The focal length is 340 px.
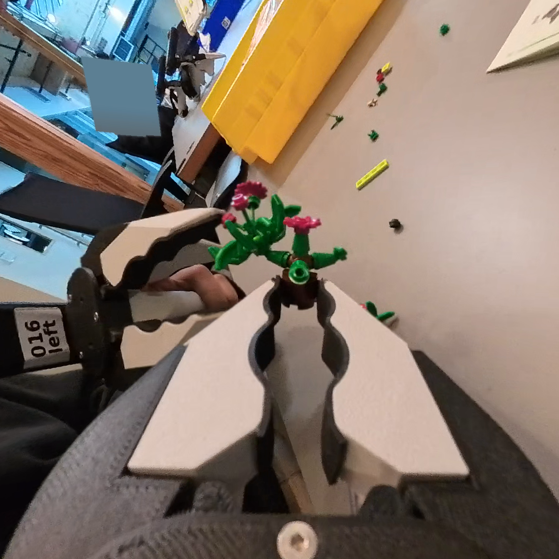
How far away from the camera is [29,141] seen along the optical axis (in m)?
1.674

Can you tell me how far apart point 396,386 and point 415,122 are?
271 mm

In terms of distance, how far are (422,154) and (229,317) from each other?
0.221 metres

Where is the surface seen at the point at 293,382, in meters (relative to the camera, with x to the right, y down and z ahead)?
(0.012, 0.082, 0.252)

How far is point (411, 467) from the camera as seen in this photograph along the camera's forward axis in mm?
59

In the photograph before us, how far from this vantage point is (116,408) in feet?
0.248

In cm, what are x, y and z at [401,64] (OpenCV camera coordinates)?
(12.3, -20.9, 34.9)

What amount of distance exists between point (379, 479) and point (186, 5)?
2794 mm

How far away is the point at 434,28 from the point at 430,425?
0.388m

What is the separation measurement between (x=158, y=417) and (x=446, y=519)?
5.9 centimetres

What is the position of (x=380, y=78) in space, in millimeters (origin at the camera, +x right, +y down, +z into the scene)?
(108, -204, 365)

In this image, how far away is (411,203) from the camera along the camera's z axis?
0.241m

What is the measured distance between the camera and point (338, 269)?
27.3 centimetres

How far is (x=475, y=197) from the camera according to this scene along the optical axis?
200 mm

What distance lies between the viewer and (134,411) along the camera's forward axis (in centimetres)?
7.4

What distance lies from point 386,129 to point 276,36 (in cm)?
22.6

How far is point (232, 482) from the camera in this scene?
0.066 meters

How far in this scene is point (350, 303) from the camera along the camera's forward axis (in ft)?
0.370
